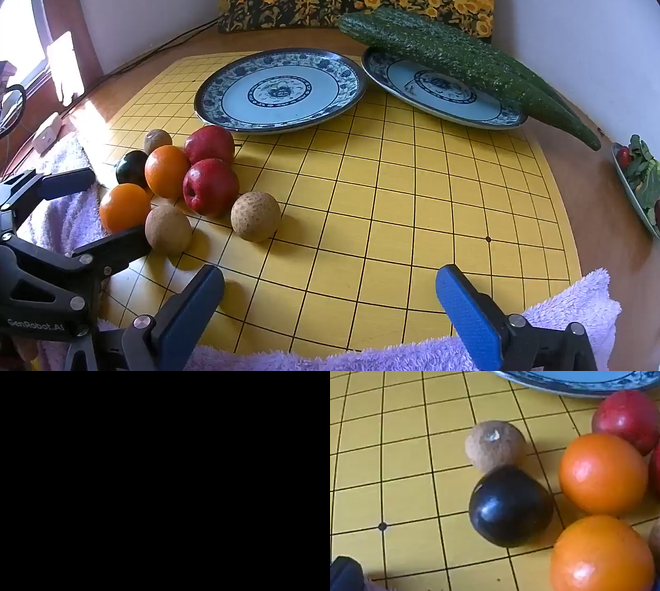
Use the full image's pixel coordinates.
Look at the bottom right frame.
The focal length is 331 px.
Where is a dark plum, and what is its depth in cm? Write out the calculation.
Location: (511, 506)
Edge pixels: (476, 483), (541, 533)
Span in the image = √((541 − 476)² + (533 − 483)²) = 82 px
Real span ≈ 2.8 cm
Distance = focal length × real span ÷ span in the image = 331 × 2.8 ÷ 82 = 11.3 cm
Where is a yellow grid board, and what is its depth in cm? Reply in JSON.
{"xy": [352, 433], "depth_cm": 15.9}
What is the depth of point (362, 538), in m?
0.124
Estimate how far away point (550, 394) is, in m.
0.173
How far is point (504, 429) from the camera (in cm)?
12.9
